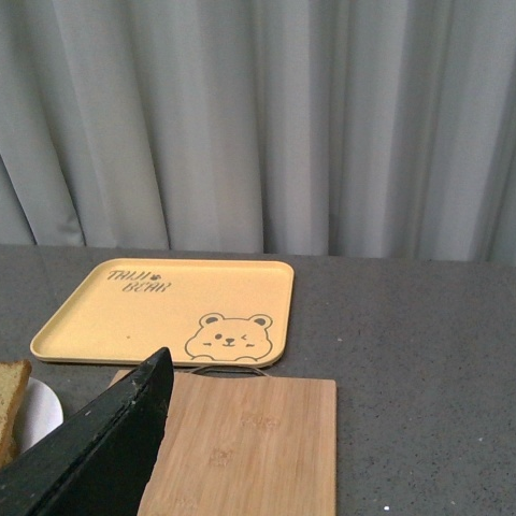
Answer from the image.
lateral gap from the fingertips to the plate at 40,414: 0.260 m left
the plate at 40,414 forward distance from tips along the gripper's axis: 0.201 m
the plate at 40,414 vertical displacement from fingertip boresight, wrist camera: 0.257 m down
